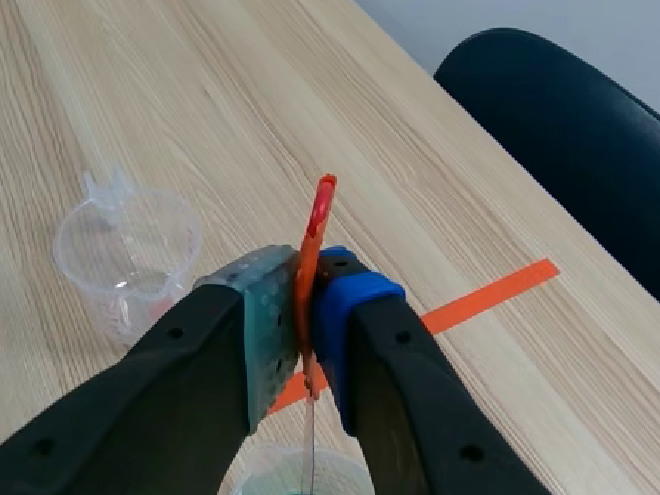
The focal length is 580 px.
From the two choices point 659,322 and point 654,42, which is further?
point 654,42

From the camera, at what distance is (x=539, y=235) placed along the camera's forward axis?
54.7cm

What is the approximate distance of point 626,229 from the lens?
1.851 feet

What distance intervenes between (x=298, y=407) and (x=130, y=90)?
1.264 feet

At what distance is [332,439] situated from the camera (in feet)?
1.33

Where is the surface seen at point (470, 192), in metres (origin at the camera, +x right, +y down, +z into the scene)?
(0.140, -0.054, 0.572)

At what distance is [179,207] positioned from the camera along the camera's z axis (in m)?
0.41

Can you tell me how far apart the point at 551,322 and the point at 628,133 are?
0.752ft

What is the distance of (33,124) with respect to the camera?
0.56 metres

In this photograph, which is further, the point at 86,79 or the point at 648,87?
the point at 648,87

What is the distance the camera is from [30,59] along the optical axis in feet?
2.05

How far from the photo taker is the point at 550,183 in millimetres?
616

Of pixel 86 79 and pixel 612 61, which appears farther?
pixel 612 61

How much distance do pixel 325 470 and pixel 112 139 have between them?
0.37 metres

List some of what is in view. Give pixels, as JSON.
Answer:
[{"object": "clip", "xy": [319, 217]}]

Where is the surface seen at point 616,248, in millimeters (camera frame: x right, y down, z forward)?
(291, 1, 570)

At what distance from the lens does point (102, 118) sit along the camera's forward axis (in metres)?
0.58

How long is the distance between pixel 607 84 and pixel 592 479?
0.40 metres
